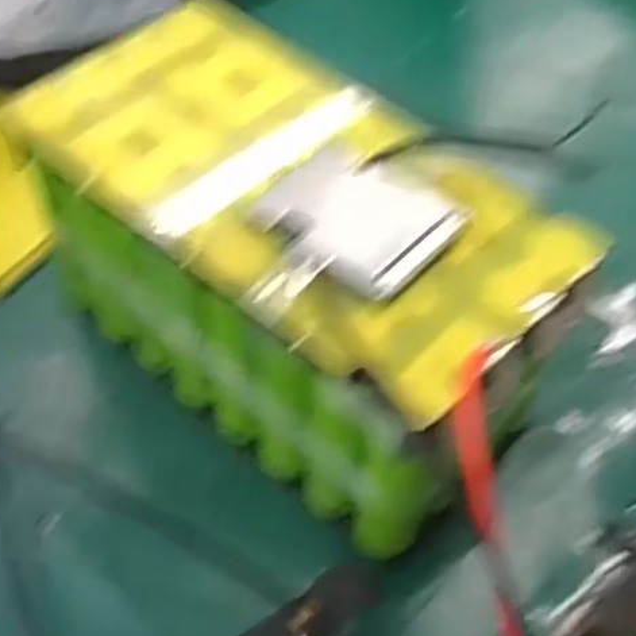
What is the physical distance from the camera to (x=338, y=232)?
0.389 m

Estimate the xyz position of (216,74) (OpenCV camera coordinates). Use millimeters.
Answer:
(-53, -128, 480)

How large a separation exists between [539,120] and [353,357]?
1.651 ft

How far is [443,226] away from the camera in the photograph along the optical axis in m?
0.392

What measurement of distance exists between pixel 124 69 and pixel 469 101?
15.27 inches

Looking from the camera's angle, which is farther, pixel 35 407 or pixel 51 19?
pixel 51 19

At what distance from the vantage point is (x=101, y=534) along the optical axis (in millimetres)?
466

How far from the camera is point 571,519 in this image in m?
0.485

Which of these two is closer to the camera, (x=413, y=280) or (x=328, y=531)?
(x=413, y=280)

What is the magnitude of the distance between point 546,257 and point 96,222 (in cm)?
22.0

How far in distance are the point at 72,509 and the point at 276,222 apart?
7.86 inches

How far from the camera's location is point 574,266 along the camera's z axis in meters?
0.395

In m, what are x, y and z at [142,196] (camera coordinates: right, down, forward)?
(-0.082, -0.056, 0.423)

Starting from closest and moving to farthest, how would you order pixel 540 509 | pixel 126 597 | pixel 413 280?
pixel 413 280, pixel 126 597, pixel 540 509

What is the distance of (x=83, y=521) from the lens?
469mm

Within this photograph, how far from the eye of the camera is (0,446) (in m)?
0.488

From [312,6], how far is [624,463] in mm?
481

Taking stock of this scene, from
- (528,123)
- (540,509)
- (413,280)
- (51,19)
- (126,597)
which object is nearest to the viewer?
(413,280)

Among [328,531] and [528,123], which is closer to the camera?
[328,531]

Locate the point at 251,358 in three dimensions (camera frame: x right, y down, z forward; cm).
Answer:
(-3.1, 2.0, 41.9)

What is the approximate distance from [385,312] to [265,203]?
0.246 feet

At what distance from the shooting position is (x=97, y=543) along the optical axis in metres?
0.463

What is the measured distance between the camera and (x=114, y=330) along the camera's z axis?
0.521 metres
